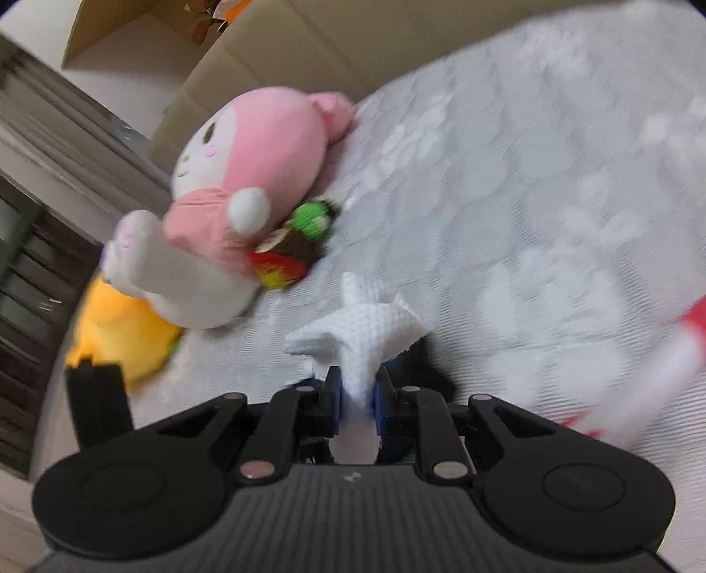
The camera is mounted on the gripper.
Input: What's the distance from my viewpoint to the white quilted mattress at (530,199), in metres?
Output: 0.227 m
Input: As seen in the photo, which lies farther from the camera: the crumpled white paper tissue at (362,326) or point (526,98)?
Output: point (526,98)
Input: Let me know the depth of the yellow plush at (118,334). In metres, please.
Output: 0.482 m
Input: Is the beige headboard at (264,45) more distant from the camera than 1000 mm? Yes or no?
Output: no
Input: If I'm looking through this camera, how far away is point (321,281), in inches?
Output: 14.1 in
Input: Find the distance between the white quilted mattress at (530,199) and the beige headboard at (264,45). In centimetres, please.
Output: 62.4 cm
